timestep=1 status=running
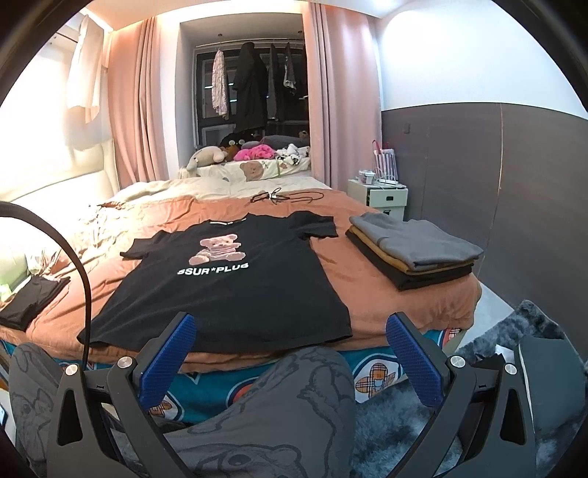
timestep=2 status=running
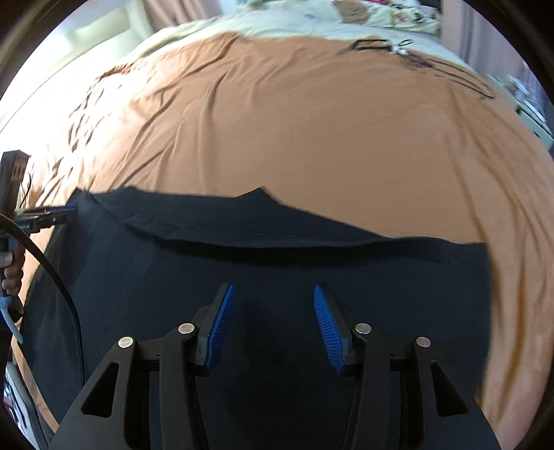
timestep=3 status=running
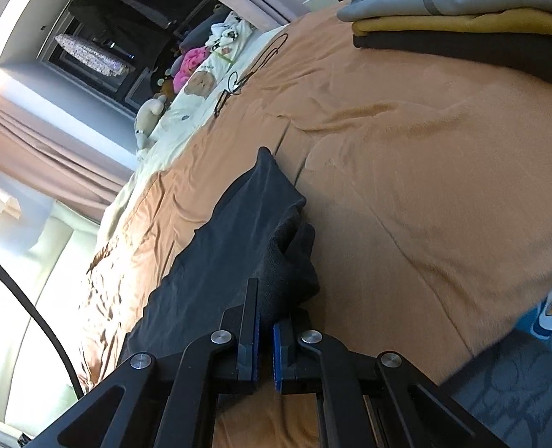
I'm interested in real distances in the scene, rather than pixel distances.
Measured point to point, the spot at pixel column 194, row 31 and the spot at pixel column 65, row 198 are 1.58 metres apart.
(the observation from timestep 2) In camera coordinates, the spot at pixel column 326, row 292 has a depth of 0.12 metres.
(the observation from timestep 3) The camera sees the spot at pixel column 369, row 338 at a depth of 0.14 metres.
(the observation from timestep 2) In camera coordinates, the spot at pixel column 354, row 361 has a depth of 0.07 metres.
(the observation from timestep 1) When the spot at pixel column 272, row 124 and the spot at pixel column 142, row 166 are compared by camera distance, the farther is the spot at pixel column 272, row 124.
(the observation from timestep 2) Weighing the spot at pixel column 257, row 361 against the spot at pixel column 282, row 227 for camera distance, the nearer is the spot at pixel column 257, row 361.
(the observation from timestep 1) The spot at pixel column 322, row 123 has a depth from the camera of 1.74 metres.
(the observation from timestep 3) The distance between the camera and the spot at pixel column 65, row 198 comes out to 1.64 metres.
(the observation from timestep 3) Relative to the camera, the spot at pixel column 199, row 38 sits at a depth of 1.47 metres.
